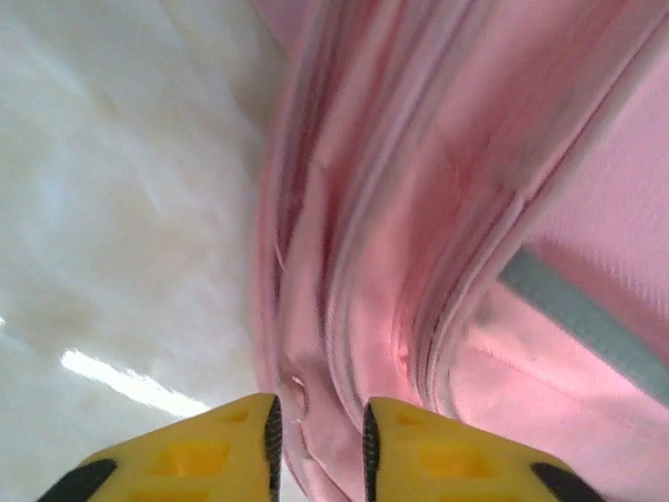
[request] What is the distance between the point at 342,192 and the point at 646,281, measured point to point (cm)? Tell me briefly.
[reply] roughly 14.8 cm
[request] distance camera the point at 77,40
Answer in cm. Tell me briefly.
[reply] It's about 14.6 cm away.
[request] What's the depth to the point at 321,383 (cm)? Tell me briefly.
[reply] The camera is 19.5 cm from the point at 321,383.
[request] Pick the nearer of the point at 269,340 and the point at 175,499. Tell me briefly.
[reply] It's the point at 175,499.
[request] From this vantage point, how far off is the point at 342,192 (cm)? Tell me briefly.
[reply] About 17.4 cm.
